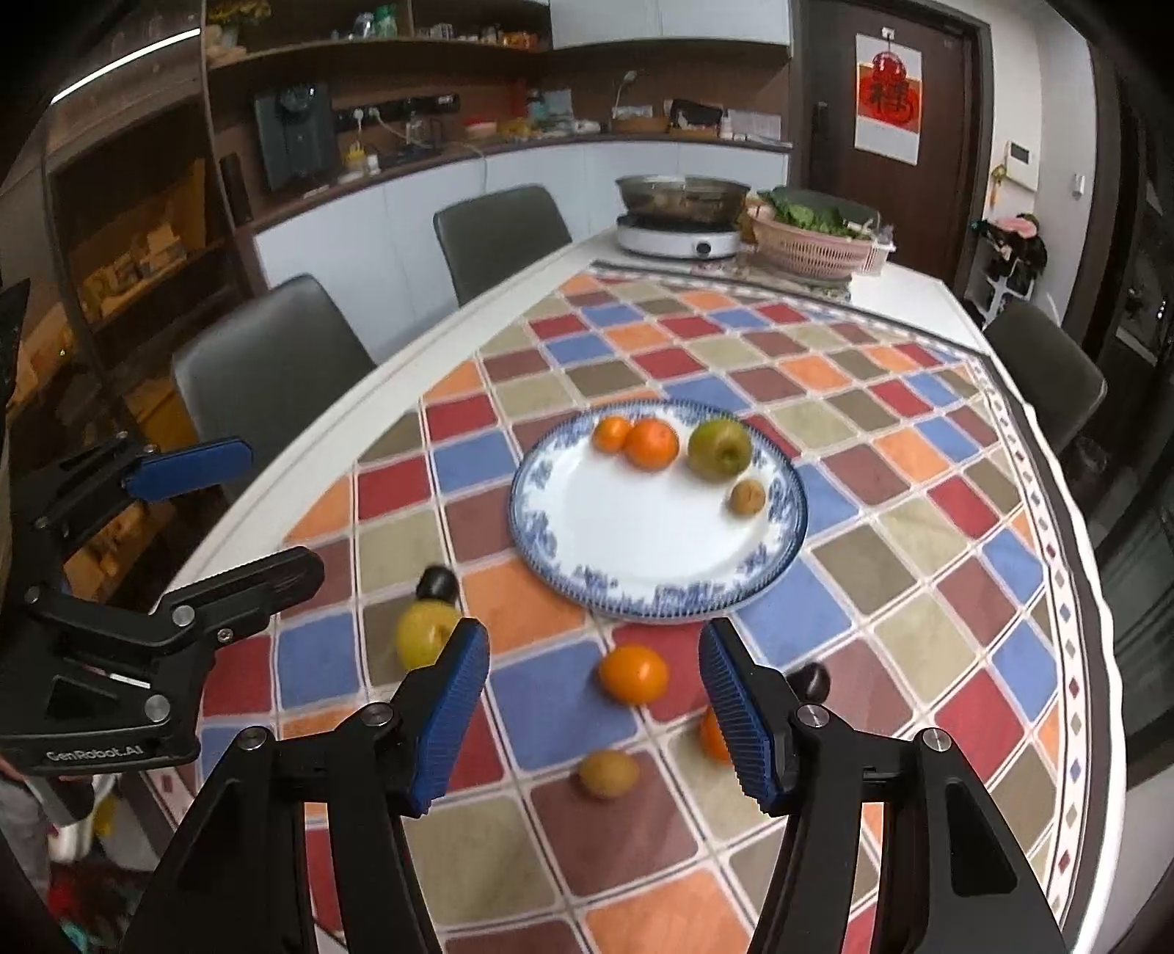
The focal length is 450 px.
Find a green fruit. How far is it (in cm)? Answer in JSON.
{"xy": [719, 445], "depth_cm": 31.7}
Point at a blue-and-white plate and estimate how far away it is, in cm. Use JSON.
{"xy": [633, 544], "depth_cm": 30.7}
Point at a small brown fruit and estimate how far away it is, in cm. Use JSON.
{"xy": [748, 498], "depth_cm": 30.3}
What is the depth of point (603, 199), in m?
1.717
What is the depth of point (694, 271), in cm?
70.0
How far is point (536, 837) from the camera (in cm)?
18.4
